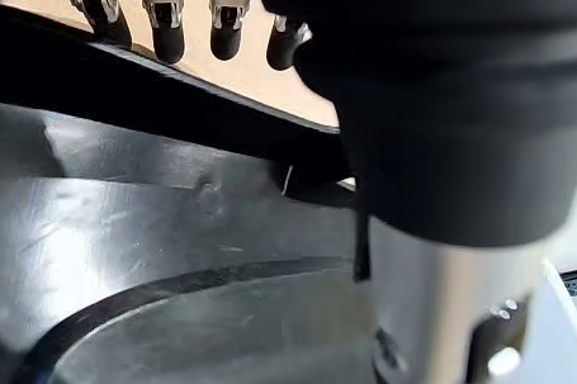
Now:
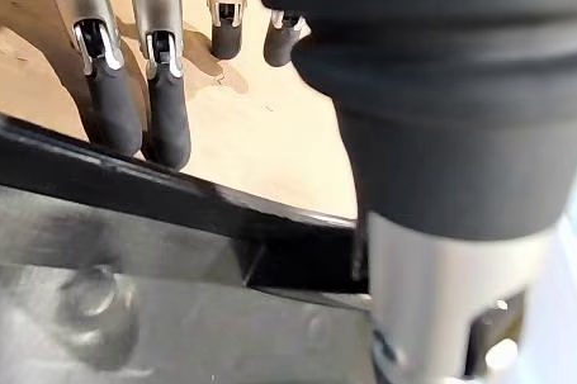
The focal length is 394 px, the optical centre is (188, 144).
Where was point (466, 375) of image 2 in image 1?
on the gripper
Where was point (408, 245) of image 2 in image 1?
on the gripper
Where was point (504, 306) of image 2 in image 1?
on the gripper
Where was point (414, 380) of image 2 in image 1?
on the gripper
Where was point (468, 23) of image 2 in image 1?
on the gripper
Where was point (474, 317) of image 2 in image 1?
on the gripper
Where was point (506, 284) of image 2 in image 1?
on the gripper
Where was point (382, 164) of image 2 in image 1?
on the gripper
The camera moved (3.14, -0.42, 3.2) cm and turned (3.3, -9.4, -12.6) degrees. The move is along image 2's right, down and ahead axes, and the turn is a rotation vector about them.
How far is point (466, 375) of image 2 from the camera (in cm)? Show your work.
Match in image 1: it moves with the camera, so can't triangulate
Depth ≈ 7.0 cm
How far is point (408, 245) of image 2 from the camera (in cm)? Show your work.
Match in image 1: it moves with the camera, so can't triangulate
Depth ≈ 6.4 cm
